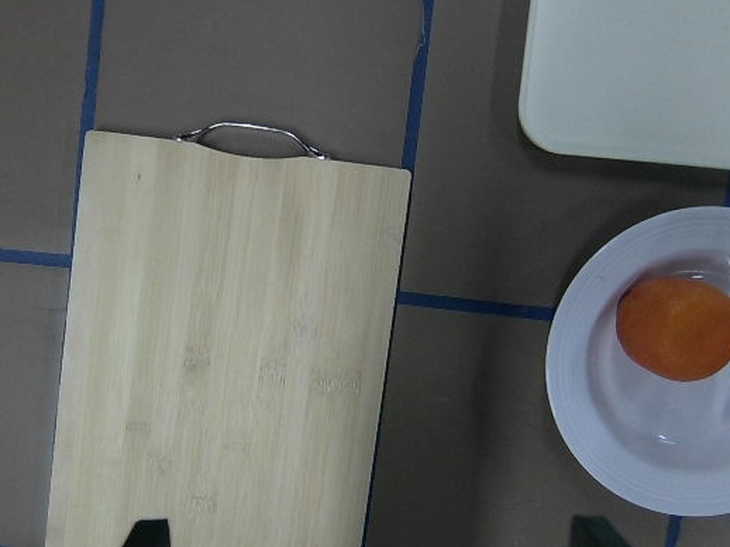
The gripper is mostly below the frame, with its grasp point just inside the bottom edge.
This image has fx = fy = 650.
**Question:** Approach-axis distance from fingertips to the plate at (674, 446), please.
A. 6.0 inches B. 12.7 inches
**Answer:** B

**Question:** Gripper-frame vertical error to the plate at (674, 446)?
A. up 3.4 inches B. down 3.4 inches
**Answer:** B

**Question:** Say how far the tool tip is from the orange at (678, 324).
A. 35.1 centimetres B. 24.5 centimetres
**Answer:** A

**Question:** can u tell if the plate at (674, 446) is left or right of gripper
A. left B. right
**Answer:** B

